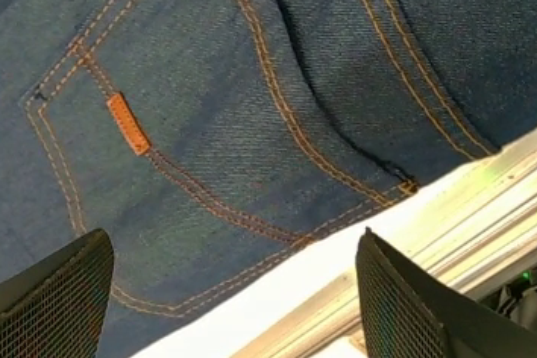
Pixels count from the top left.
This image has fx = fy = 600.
The straight-line distance between the gripper tips and the back pocket at (187, 137) is 0.12 metres.
The straight-line distance between the gripper tips and the denim at (200, 31) is 0.12 metres.
